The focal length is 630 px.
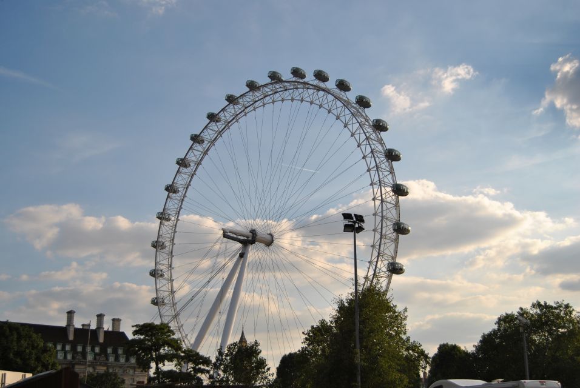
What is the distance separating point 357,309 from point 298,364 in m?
26.0

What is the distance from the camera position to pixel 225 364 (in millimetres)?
56000

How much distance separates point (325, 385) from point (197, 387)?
564 inches

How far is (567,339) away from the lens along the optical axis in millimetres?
69750

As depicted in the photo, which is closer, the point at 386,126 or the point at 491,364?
the point at 386,126

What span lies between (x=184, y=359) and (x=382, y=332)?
71.3 feet

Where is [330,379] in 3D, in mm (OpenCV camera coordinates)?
(2707, 12250, 41312)

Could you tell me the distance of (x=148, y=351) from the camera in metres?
55.2

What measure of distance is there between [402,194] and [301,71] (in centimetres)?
1599

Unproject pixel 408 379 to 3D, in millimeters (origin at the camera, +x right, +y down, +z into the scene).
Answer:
(7899, 12448, 41844)

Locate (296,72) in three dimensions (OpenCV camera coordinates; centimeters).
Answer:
(61, -1172, 6022)

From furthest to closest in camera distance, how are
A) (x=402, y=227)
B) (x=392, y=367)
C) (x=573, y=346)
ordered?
(x=573, y=346), (x=402, y=227), (x=392, y=367)

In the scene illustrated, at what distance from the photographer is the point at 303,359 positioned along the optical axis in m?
53.1

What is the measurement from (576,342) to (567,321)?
9.49ft

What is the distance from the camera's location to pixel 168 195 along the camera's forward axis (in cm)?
6962

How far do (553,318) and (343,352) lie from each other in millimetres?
40506

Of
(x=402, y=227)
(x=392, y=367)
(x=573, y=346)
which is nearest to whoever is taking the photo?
(x=392, y=367)

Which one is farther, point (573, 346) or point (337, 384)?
point (573, 346)

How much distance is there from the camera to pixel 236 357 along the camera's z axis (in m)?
56.4

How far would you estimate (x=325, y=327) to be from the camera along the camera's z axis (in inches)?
1823

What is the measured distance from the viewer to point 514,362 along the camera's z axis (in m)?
74.9

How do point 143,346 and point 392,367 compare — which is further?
point 143,346

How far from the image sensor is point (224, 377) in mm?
56250
